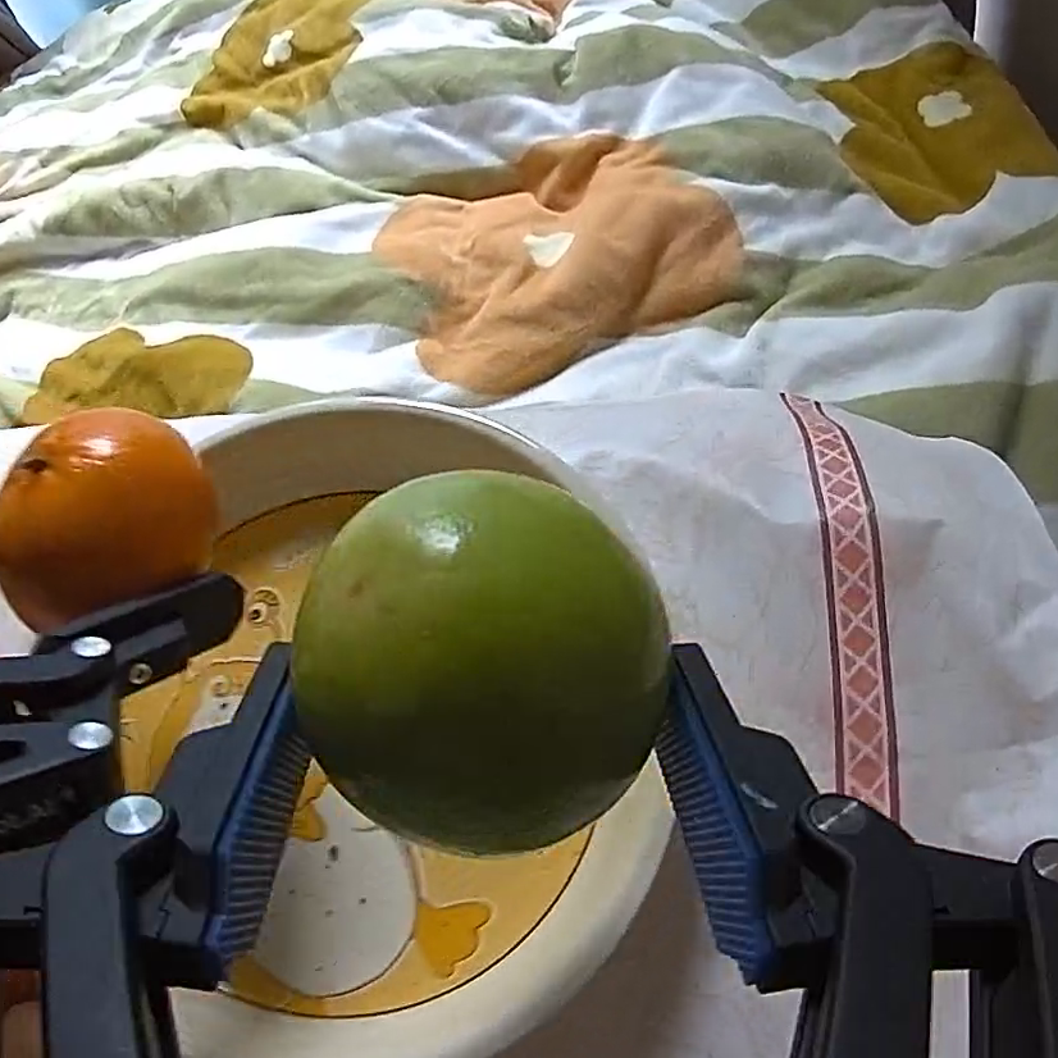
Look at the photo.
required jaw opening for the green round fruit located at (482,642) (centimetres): 4.7
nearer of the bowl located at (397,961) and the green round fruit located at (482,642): green round fruit
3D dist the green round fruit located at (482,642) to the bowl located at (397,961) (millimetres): 141
